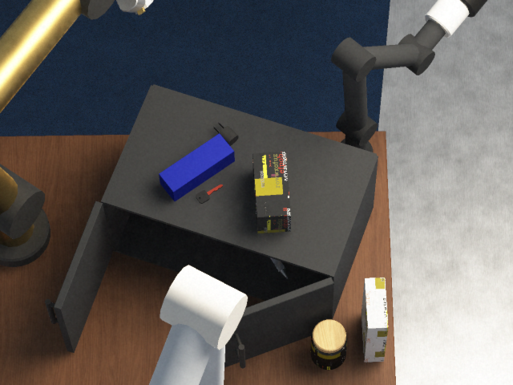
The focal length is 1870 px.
Tell me the distance from the viewpoint to point <302, 241>. Report lengths in feet. Digits only.
11

What distance is the box at <374, 319> from the camera at (feet)? Digits only.
11

Which is closer: point <280, 111>, the jar at <329, 345>?
jar at <329, 345>

Find the distance between the block at <196, 167> and the camera. Report lengths in feet. Digits only.
11

Camera-to-plug at <228, 134> range (feet)? Digits only.
11

